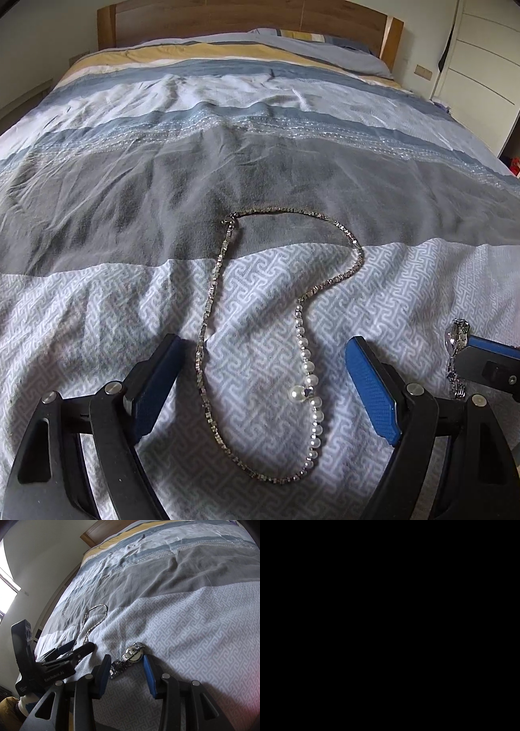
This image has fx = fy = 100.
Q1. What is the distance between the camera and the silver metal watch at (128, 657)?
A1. ~11.2 centimeters

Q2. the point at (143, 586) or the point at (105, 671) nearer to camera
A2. The point at (105, 671)

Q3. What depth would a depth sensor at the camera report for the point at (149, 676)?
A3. ~7.8 centimeters

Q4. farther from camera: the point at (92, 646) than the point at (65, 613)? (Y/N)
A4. N

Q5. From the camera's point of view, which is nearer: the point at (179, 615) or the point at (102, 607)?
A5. The point at (179, 615)

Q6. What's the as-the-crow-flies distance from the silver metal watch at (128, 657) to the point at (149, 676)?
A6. ~3.9 centimeters

